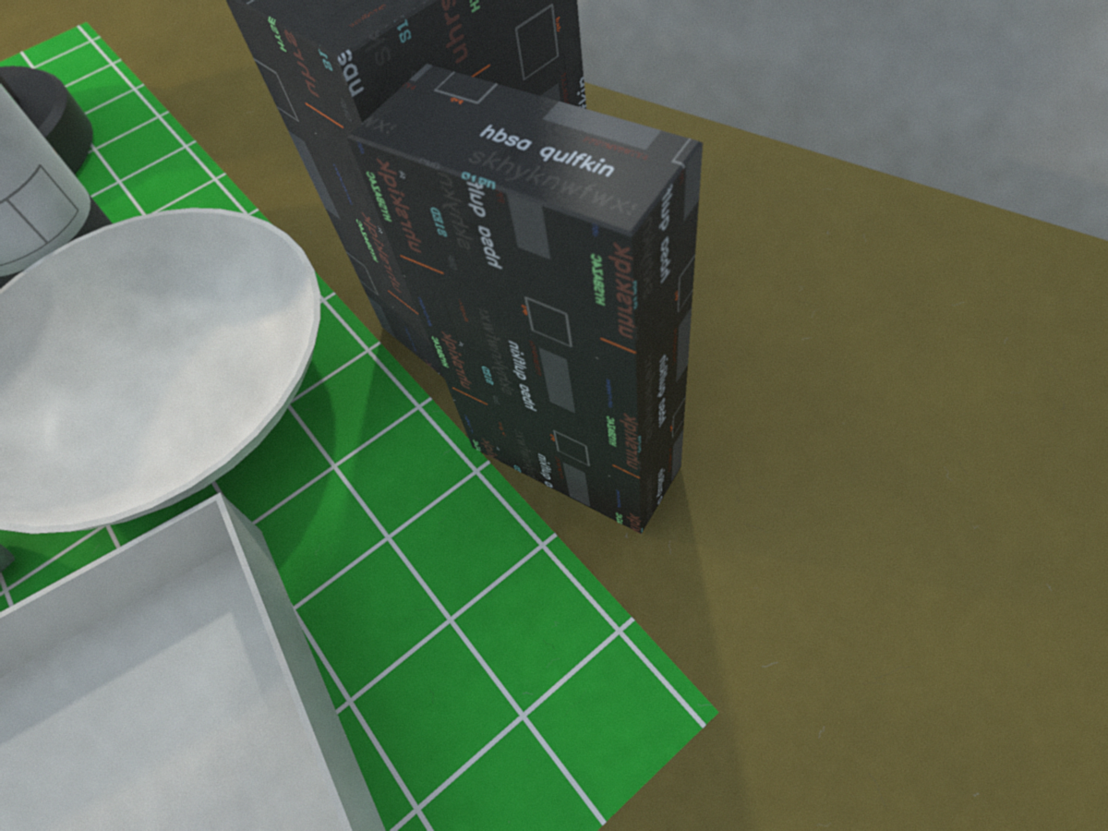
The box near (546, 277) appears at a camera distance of 7.8 inches.
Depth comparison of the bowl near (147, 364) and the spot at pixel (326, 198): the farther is the bowl near (147, 364).
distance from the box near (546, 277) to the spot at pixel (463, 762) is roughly 7.0 inches
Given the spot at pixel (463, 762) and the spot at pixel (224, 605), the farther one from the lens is the spot at pixel (224, 605).
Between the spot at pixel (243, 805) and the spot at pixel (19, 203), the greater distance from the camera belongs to the spot at pixel (19, 203).
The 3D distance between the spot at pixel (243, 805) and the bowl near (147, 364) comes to 8.9 inches.
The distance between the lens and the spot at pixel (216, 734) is 10.9 inches.
